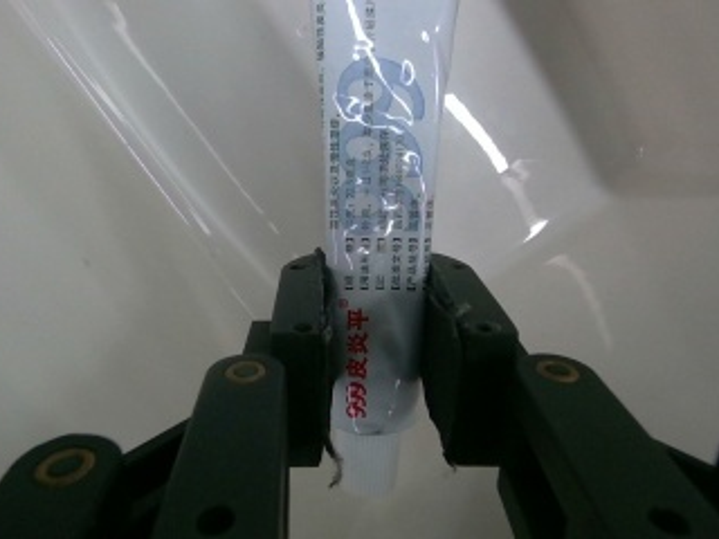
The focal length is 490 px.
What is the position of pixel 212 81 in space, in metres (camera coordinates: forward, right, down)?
(0.167, -0.051, -0.065)

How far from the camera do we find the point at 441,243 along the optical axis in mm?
182

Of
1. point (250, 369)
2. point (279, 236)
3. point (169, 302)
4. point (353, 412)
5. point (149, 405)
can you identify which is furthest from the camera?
point (279, 236)

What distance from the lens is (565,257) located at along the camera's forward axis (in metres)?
0.184

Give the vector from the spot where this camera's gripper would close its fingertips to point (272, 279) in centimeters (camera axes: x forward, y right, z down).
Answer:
(7.2, -3.6, -0.3)

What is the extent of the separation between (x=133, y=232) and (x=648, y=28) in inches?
7.03

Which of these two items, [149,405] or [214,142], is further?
[214,142]

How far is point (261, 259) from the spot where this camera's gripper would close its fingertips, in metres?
0.081

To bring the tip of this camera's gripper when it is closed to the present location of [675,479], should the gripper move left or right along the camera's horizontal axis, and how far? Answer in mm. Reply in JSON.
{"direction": "right", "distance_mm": 31}

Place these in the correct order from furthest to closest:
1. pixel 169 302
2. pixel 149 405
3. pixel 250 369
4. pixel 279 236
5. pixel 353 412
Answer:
pixel 279 236 > pixel 169 302 > pixel 149 405 > pixel 353 412 > pixel 250 369

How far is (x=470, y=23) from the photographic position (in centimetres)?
16.4

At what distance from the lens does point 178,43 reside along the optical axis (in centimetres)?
16.4

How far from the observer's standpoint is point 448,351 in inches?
3.25

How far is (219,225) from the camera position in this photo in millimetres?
179

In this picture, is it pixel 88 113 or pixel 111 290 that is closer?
pixel 111 290

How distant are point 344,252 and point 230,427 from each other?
0.134 feet

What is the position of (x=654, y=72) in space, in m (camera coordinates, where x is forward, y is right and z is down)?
(0.161, 0.095, -0.063)

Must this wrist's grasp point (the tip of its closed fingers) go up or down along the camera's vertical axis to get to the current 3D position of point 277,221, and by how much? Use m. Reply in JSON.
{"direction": "up", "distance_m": 0.024}

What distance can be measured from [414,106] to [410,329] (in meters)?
0.041

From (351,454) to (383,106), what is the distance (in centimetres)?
7.5

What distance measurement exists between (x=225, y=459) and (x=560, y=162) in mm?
159

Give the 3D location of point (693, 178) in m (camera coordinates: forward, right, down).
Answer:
(0.165, 0.109, -0.030)

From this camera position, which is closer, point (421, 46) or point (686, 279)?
point (421, 46)

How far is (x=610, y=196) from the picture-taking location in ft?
0.585

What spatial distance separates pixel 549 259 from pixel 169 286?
136 mm

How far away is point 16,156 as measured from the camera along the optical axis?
0.133m

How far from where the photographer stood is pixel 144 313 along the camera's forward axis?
0.146 m
